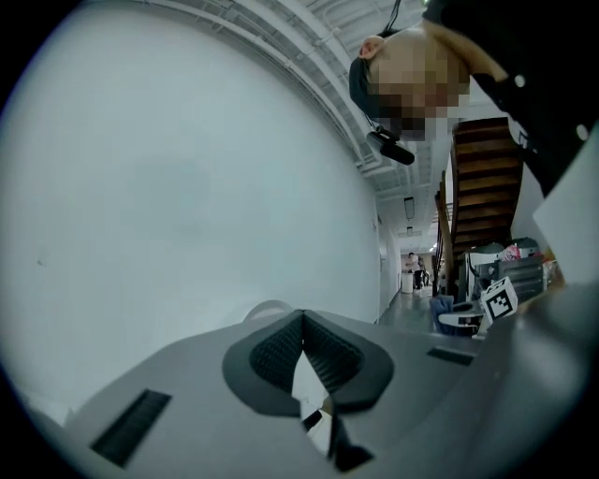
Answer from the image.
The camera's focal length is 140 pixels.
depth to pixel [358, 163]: 64.4 in
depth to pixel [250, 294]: 17.7 in
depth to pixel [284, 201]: 25.1 in
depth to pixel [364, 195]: 70.3 in
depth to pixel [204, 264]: 13.9 in
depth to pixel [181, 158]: 12.6 in
